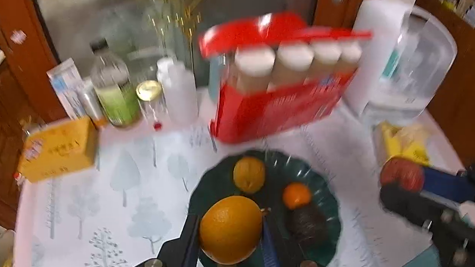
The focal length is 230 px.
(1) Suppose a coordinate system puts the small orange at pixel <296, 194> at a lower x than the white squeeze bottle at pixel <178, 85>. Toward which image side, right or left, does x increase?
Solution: left
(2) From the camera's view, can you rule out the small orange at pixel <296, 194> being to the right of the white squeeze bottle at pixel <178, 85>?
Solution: no
